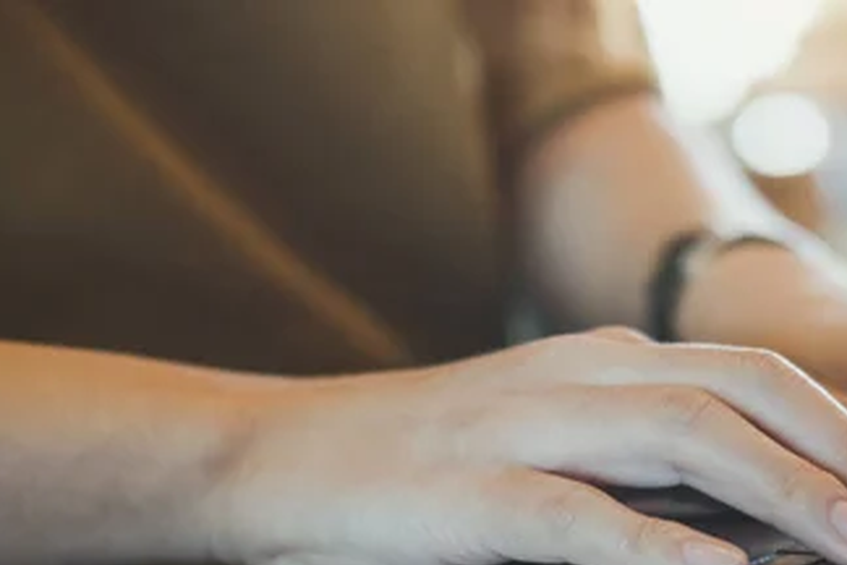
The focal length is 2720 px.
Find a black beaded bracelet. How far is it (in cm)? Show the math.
Location: (680, 275)
Edge pixels: (647, 315), (756, 234)
Size in the image = sqrt((756 - 647)^2 + (315 - 234)^2) = 136 px
Real size ≈ 5.2 cm
Depth = focal length * real size / size in the image = 2720 * 5.2 / 136 = 104.0 cm
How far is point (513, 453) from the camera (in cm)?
71.2
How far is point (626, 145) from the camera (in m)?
1.115
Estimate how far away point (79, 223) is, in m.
0.913
